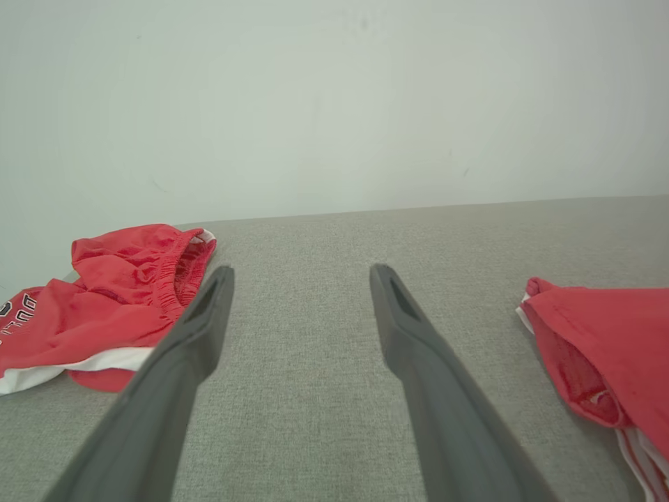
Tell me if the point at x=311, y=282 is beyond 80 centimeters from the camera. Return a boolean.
false
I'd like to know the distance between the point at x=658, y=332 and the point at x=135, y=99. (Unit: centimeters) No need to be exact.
71
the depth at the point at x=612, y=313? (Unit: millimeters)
235
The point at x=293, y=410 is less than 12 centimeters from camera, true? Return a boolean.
false
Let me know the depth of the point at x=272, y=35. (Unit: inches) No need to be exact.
21
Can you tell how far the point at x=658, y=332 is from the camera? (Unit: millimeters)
220
